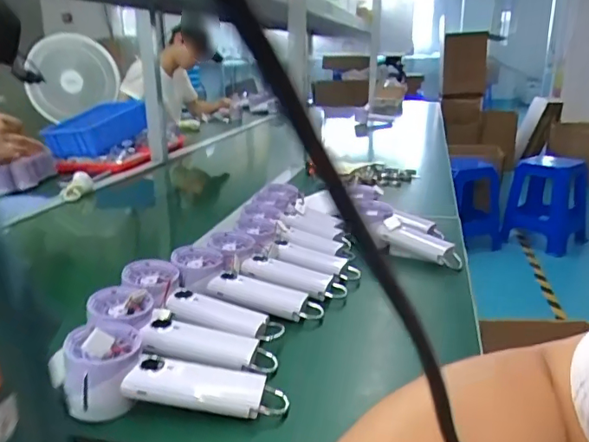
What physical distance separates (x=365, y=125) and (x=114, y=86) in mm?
1126

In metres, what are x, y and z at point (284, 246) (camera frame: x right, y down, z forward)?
(-0.014, 0.036, 0.714)

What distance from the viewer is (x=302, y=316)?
58.2cm

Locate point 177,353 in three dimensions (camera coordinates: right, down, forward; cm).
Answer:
(-11.5, 13.0, 49.5)

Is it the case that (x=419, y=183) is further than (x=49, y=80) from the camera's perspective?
No

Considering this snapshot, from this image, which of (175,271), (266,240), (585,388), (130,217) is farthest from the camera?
(130,217)

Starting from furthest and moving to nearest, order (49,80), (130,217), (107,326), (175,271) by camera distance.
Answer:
(49,80)
(130,217)
(175,271)
(107,326)

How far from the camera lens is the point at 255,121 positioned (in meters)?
2.860

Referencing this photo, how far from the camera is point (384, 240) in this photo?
0.795 meters

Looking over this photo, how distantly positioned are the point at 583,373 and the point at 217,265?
1.368 ft

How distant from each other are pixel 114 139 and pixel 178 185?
131.2 centimetres

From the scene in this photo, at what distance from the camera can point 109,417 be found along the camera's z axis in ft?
1.400

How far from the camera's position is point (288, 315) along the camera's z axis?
584 millimetres

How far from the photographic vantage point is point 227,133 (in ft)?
8.608

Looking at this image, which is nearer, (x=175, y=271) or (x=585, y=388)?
(x=585, y=388)

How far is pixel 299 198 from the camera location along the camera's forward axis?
0.928m

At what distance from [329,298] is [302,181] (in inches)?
29.96

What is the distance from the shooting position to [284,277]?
645 mm

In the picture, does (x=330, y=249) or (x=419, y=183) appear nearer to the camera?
(x=330, y=249)

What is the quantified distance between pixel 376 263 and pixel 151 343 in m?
0.413

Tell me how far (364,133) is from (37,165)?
1.546 meters

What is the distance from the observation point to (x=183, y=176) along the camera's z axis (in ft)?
9.459

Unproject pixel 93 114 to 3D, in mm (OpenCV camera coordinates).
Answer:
(-672, -354, 1677)
